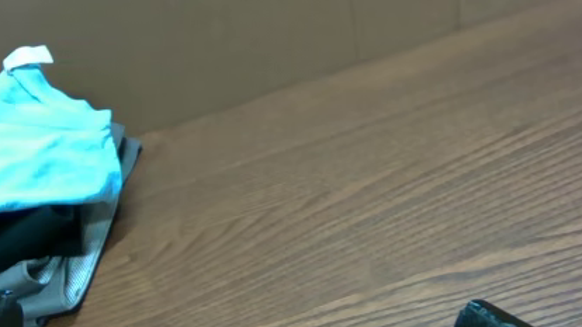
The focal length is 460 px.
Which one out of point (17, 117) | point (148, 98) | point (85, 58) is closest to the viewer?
point (17, 117)

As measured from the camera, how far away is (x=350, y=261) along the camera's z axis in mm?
333

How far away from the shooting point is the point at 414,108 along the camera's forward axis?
0.495m

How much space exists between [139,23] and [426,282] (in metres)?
0.429

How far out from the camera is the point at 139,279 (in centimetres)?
36.4

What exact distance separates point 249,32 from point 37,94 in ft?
0.873

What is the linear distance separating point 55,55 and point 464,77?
477 millimetres

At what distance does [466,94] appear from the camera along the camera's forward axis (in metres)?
0.494

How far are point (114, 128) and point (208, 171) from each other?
143 mm

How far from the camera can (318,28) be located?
59.5cm

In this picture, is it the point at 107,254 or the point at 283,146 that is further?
the point at 283,146

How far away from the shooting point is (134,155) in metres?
0.543

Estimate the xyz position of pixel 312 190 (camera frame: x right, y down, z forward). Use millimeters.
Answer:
(18, 24, 414)

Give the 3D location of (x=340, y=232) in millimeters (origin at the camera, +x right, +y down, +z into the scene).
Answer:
(37, 53, 361)

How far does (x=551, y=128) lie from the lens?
0.413 m

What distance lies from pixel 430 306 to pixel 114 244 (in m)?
0.276

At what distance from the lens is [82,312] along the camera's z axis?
1.138 ft

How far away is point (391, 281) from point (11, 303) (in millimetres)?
260

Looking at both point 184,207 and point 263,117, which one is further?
point 263,117

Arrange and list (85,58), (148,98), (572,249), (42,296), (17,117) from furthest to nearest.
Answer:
(148,98) > (85,58) > (17,117) > (42,296) > (572,249)

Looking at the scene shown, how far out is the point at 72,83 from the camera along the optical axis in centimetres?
54.5

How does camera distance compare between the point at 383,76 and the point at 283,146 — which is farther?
the point at 383,76

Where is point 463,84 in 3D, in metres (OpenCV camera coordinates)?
(0.184, -0.085, 0.513)
